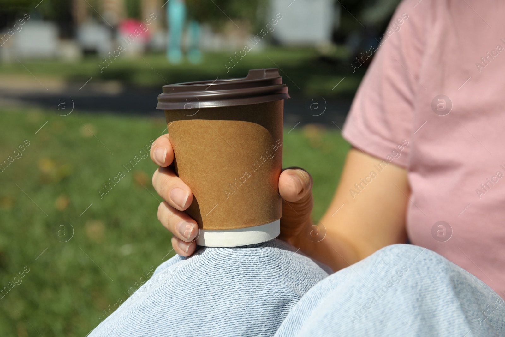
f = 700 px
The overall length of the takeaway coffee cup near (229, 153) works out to five inches.
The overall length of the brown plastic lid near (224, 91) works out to three inches.
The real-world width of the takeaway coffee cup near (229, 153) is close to three inches.
